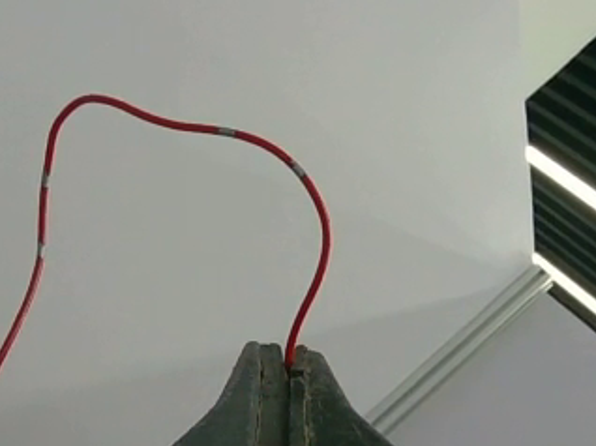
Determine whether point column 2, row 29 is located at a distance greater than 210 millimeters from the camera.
Yes

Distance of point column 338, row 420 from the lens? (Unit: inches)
Close to 3.9 inches.

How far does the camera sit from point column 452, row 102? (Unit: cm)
The camera is 65.4 centimeters from point column 452, row 102.

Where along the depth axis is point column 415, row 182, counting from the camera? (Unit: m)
I'd say 0.695 meters.

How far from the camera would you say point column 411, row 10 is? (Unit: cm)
54.8 centimeters or so.

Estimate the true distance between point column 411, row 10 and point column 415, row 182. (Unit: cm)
About 19.1 centimeters apart.

